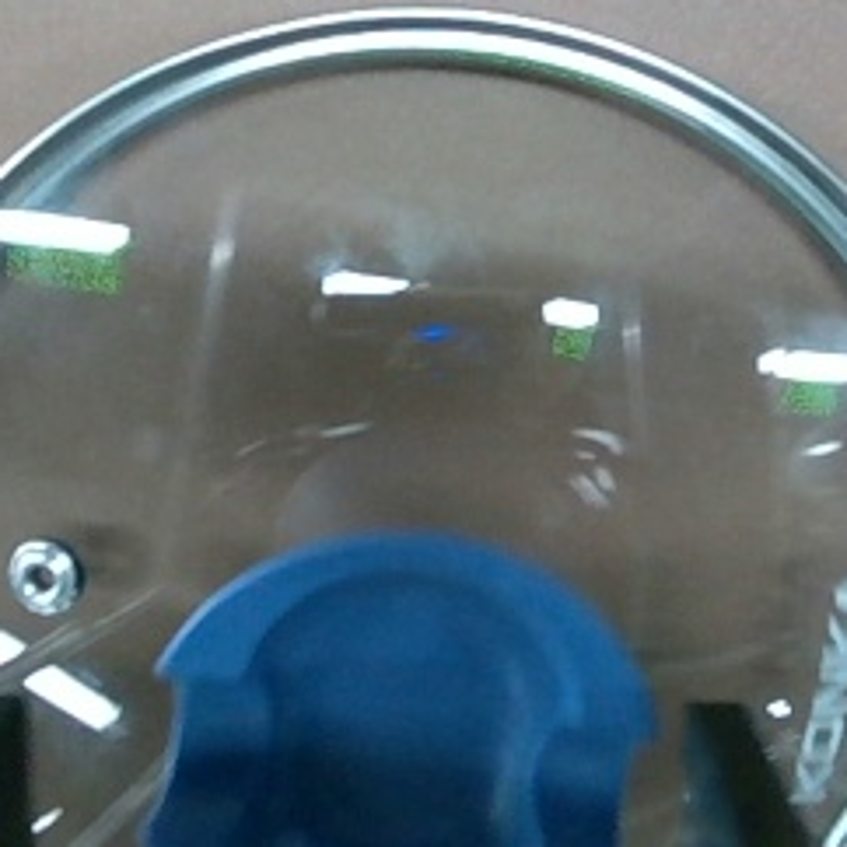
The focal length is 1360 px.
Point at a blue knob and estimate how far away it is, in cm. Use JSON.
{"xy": [404, 768], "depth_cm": 15.9}
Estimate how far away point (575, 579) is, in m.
0.206
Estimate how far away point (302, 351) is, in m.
0.201
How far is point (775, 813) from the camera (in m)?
0.127
